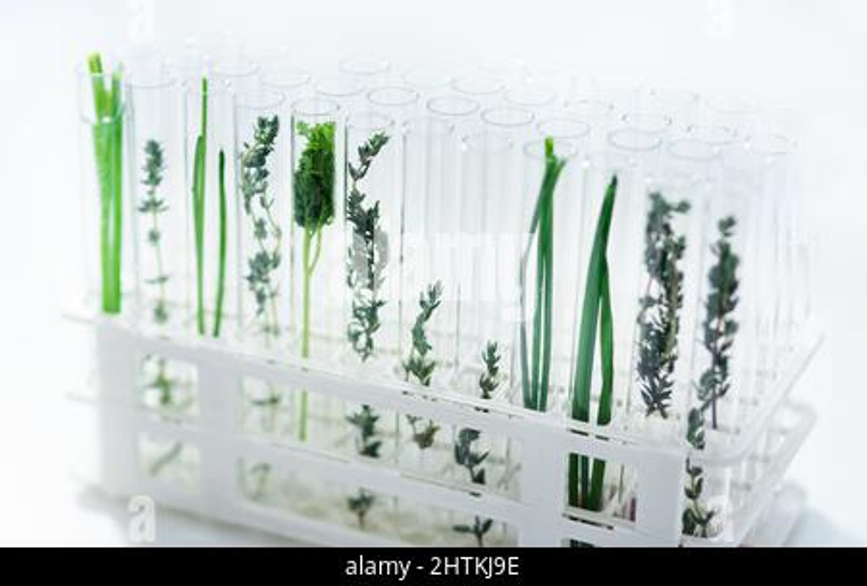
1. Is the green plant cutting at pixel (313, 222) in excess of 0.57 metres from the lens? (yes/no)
Yes
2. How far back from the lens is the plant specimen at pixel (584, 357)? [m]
0.884 metres
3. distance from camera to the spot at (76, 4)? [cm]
120.7 centimetres
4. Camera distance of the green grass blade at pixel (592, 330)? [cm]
88.2 centimetres
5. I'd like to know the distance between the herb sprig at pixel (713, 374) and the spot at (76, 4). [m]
0.467 metres
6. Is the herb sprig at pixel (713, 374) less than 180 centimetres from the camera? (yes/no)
Yes
